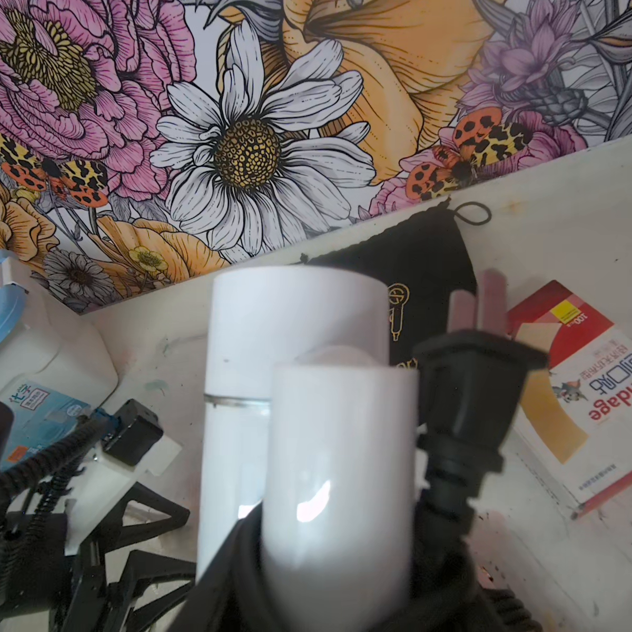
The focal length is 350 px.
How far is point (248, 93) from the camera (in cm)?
41.1
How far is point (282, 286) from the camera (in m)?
0.088
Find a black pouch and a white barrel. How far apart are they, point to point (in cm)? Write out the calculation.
Black pouch: pixel (416, 257), depth ≈ 38.9 cm
White barrel: pixel (338, 496), depth ≈ 6.7 cm
Difference in the image plane ≈ 13.8 cm
Depth difference = 38.9 - 6.7 = 32.2 cm
Straight-line distance = √(difference in the image plane² + depth difference²) = √(13.8² + 32.2²) = 35.0 cm
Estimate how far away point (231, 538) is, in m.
0.081
